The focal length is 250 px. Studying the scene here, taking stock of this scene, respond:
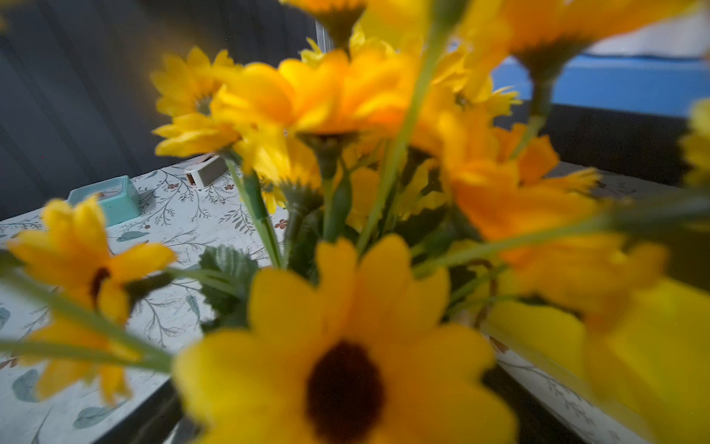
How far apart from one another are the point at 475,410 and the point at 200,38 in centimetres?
59.7

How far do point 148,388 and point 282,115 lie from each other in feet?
0.58

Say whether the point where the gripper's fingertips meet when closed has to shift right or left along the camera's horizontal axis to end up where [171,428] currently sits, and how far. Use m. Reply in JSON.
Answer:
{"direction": "left", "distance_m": 0.048}

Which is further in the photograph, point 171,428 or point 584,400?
point 584,400

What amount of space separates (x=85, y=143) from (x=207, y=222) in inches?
12.71

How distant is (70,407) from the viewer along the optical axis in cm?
14.3

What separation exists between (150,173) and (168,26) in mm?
235

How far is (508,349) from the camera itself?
0.15 meters

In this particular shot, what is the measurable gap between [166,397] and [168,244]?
23.0 cm

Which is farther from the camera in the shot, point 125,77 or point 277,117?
point 125,77

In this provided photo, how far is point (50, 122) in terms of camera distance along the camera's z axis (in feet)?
1.24

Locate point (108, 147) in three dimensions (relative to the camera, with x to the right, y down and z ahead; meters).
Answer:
(-0.405, -0.112, 0.426)

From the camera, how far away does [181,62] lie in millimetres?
93

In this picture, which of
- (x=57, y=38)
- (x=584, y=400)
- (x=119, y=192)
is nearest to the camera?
(x=584, y=400)

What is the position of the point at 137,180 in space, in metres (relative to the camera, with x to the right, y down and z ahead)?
(-0.314, -0.053, 0.376)

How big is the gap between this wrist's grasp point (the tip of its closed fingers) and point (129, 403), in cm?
14.1

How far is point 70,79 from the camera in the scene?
37.4cm

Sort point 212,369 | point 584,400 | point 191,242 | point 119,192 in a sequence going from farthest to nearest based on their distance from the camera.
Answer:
point 119,192 > point 191,242 > point 584,400 > point 212,369

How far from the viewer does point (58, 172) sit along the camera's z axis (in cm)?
40.2

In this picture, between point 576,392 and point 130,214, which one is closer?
point 576,392

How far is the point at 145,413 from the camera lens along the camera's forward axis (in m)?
0.06

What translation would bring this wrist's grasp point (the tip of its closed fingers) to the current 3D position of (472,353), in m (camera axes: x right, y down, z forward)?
(0.028, -0.022, -0.039)

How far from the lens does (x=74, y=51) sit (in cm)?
36.5

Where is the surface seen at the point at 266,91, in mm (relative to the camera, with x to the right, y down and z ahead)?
(-20, -30, 65)

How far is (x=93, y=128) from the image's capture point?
1.336 feet

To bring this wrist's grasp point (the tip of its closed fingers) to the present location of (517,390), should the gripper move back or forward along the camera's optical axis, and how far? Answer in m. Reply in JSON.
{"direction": "back", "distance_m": 0.028}

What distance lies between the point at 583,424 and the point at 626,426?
1.9cm
